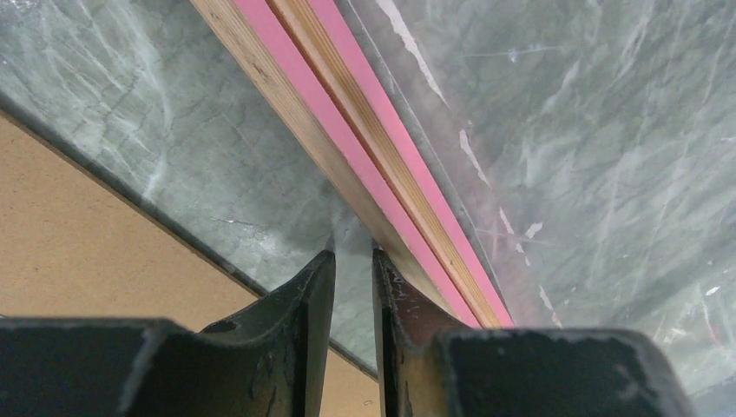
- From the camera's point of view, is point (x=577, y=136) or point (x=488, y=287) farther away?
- point (x=488, y=287)
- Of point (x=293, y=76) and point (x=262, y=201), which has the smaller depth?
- point (x=293, y=76)
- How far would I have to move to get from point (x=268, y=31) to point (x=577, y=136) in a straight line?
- approximately 115 millimetres
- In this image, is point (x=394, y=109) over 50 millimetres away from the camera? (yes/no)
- yes
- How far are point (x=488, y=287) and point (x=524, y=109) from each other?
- approximately 84 millimetres
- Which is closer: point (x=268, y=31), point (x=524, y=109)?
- point (x=268, y=31)
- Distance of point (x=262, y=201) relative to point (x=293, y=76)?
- approximately 48 millimetres
